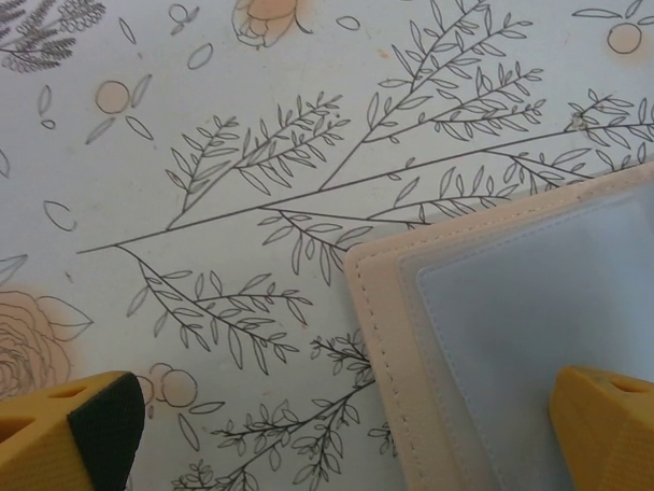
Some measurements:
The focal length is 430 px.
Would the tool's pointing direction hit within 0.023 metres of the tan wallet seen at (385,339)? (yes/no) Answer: Yes
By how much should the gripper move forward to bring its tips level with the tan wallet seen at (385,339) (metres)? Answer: 0.011 metres more.
